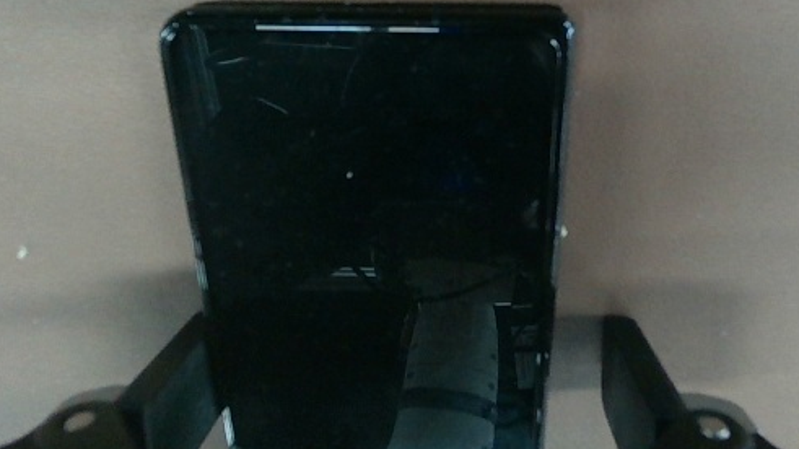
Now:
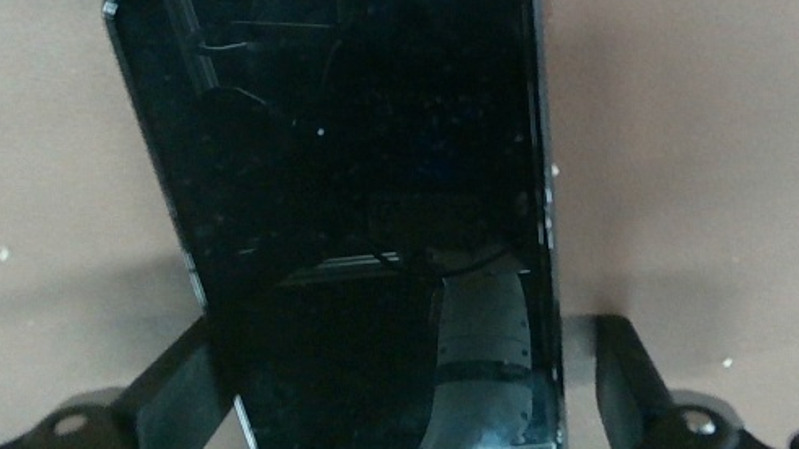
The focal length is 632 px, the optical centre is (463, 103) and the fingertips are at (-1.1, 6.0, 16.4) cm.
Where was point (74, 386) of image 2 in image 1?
[67, 383]
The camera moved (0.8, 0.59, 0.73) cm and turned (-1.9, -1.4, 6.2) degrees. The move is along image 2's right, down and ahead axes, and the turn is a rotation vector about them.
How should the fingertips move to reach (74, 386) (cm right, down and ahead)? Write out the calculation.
Match in image 1: (67, 383)
Lens distortion: small
With the camera's turn undone = (67, 383) rotated by (1.9, 1.4, -6.2) degrees = (124, 393)
Parallax in x = 124 − 74 = 50 px
Pixels from centre = 124 − 463 = -339 px
Depth = (focal length × move right − pixels from centre × move ahead) / parallax = (632 × 0.8 − (-339) × 0.73) / 50 = (505.6 − (-247.47)) / 50 = 753.07 / 50 = 15.1 cm
Right of the camera ≈ -9.4 cm
Down from the camera ≈ 6.9 cm
From the fingertips = (right, down, depth) − fingertips = (-9.4, 6.9, 15.1) − (-1.1, 6.0, 16.4) = (-8.3, 0.9, -1.3) cm
Between the fingers? no
